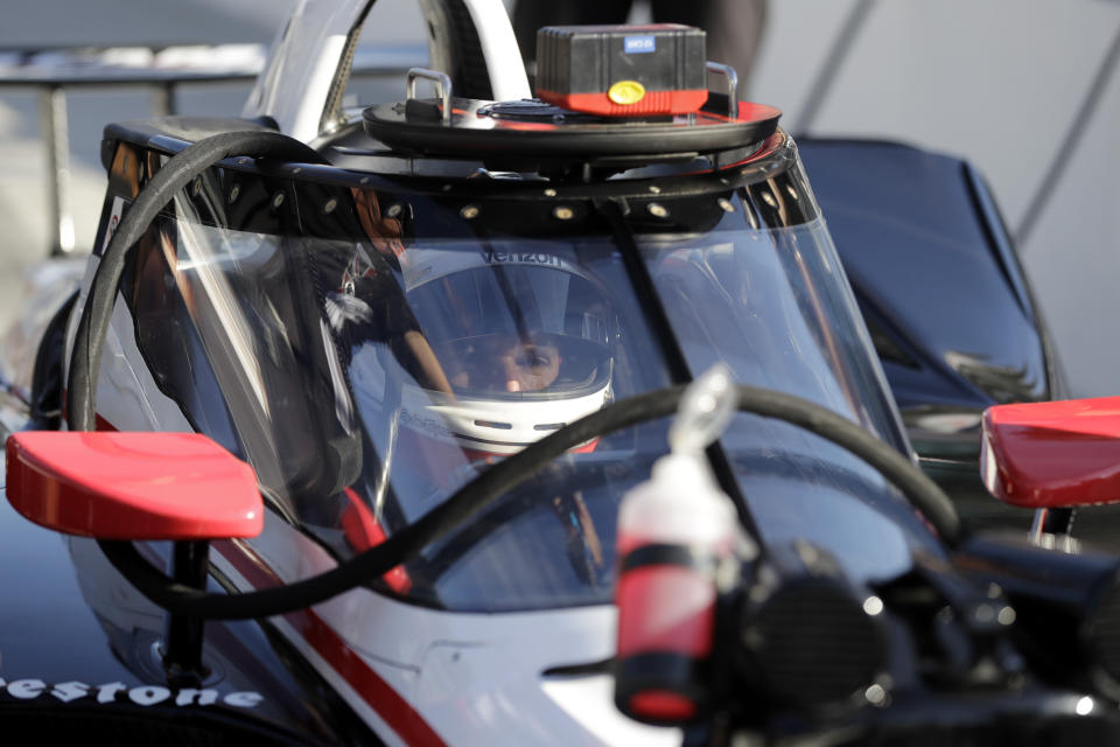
Operator: I'd like the distance from the camera to the clear windscreen.
Robot: It's about 2.49 meters away.
Operator: Depth of the white helmet from the viewer?
Robot: Maybe 2.49 meters.
Operator: Depth-wise, pixel (15, 607) or the fire extinguisher bottle: which comes first?
Robot: It's the fire extinguisher bottle.
Operator: Could you estimate how far the red mirror housing near (133, 484) is from the camera?
Robot: The camera is 2.32 meters from the red mirror housing near (133, 484).
Operator: What's the camera depth reading for the helmet chin bar?
Robot: Looks like 2.49 meters.
Operator: The helmet chin bar near (497, 417) from the red mirror housing near (133, 484), distance?
Robot: Looks like 0.44 meters.
Operator: how far is it pixel (53, 633) to the fire extinguisher bottle near (671, 587)
Robot: I'd say 1.09 meters.
